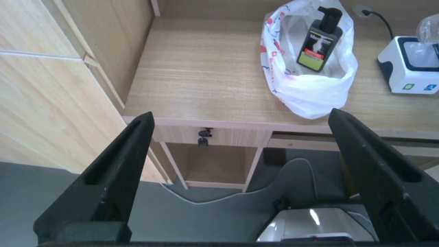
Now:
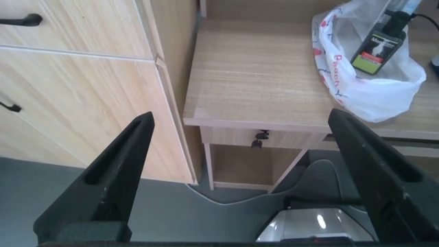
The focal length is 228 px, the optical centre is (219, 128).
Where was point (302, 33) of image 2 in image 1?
[253, 31]
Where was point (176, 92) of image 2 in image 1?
[121, 91]
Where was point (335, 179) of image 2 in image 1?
[310, 177]
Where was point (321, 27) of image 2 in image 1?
[267, 24]
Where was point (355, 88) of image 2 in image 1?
[287, 85]
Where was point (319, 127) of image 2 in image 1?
[259, 124]
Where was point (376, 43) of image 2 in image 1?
[315, 40]
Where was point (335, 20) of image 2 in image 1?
[286, 18]
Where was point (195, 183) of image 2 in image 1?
[169, 182]
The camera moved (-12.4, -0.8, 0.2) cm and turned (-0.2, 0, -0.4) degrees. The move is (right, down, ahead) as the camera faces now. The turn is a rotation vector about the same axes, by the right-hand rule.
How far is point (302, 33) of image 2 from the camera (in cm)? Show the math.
Match in image 1: (253, 31)
Lens distortion: small
Corrected for the turn = (253, 31) rotated by (0.2, 0, 0.4) degrees = (254, 30)
Disparity in x = 254 - 302 = -48 px
Pixels from centre = 254 - 219 = 35 px
Depth = (focal length · move right - pixels from centre · move ahead) / disparity = (228 · (-12.4) - 35 · 0.2) / (-48) = (-2827.2 - 7) / (-48) = -2834.2 / (-48) = 59.0 cm
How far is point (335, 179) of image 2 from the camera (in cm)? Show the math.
Match in image 1: (310, 177)
Lens distortion: small
Corrected for the turn = (310, 177) rotated by (0.2, 0, 0.4) degrees = (310, 177)
Disparity in x = 310 - 335 = -25 px
Pixels from centre = 310 - 219 = 91 px
Depth = (focal length · move right - pixels from centre · move ahead) / disparity = (228 · (-12.4) - 91 · 0.2) / (-25) = (-2827.2 - 18.2) / (-25) = -2845.4 / (-25) = 113.8 cm
